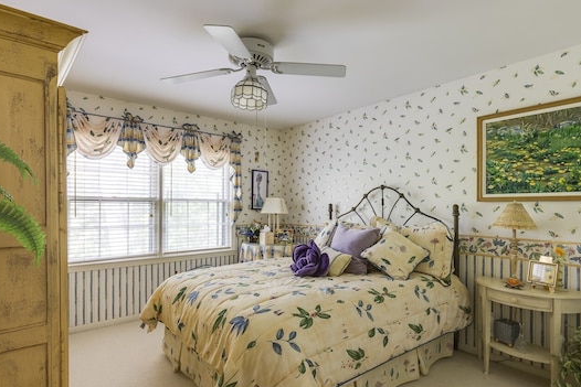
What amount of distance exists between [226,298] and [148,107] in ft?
9.42

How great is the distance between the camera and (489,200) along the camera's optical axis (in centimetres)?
292

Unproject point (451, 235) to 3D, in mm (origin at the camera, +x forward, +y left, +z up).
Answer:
(3092, -1558, -414)

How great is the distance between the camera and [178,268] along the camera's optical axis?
4.15m

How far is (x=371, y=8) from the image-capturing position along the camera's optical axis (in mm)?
2043

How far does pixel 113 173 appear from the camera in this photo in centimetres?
376

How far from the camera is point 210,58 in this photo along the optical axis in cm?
272

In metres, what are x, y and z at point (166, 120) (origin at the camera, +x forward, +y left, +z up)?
(4.10, 1.58, 0.92)

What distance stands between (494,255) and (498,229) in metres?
0.23

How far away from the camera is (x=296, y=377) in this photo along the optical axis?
157cm

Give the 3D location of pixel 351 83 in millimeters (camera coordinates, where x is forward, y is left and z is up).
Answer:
(3265, -614, 1099)

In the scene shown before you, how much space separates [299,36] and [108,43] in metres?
1.45

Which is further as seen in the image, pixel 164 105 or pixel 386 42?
pixel 164 105

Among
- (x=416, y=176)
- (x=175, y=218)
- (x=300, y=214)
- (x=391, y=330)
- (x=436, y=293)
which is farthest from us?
(x=300, y=214)

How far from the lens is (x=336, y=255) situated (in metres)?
2.88

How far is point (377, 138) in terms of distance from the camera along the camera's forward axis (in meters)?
3.90

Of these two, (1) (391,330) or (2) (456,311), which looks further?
(2) (456,311)

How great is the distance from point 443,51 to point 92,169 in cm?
370

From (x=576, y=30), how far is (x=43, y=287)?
136 inches

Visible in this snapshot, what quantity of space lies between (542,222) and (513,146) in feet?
2.26

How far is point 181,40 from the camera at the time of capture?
242 centimetres

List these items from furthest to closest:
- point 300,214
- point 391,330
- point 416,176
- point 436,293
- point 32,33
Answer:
1. point 300,214
2. point 416,176
3. point 436,293
4. point 391,330
5. point 32,33
